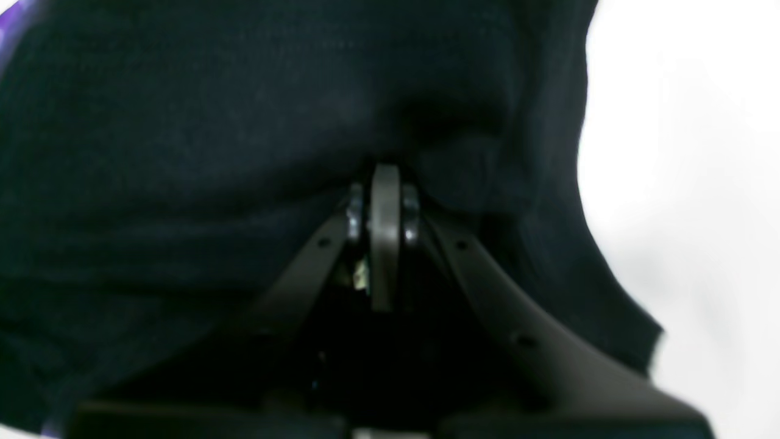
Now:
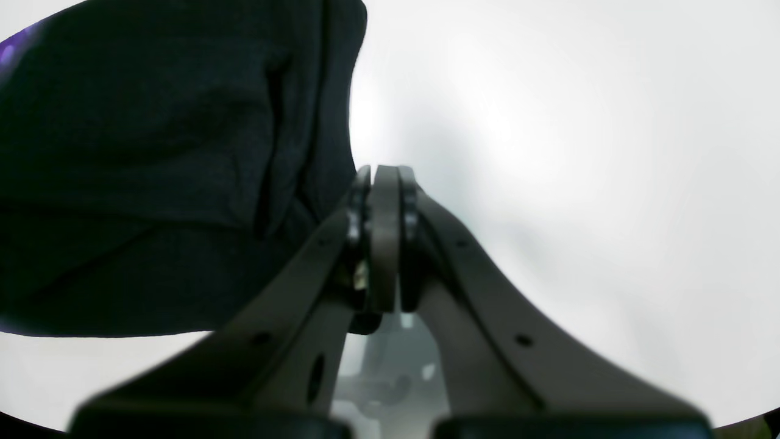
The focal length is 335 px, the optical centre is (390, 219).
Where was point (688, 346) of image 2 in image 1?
[749, 407]
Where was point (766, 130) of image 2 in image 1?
out of view
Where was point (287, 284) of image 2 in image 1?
on the gripper
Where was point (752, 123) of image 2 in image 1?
out of view
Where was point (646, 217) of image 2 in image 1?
[697, 245]
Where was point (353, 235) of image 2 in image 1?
on the gripper
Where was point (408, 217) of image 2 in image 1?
on the gripper
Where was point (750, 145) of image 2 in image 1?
out of view
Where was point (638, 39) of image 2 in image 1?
out of view
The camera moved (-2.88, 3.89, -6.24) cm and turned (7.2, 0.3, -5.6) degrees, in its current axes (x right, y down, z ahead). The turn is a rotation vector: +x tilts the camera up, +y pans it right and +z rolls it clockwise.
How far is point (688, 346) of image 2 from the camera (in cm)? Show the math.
Same point in image 1: (749, 407)
Lens distortion: too large to triangulate
Depth by eye ~ 19.0 cm
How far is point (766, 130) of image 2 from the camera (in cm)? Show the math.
Same point in image 1: out of view, so can't triangulate
Depth by eye ~ 18.2 cm
